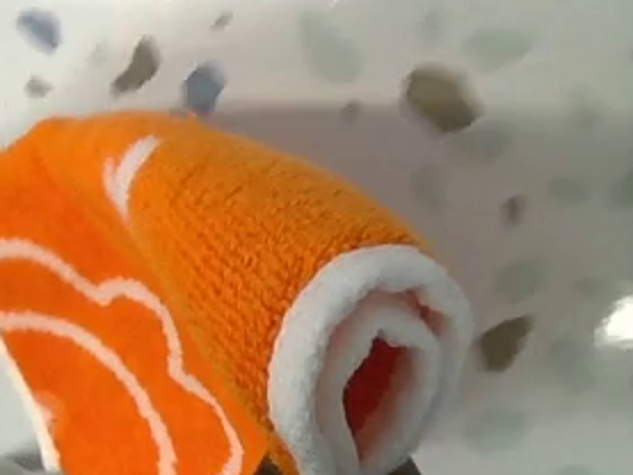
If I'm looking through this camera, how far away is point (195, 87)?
0.271 m
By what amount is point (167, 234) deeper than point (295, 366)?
0.039 m
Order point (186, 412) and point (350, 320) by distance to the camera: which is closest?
point (350, 320)
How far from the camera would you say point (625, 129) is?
0.229 m
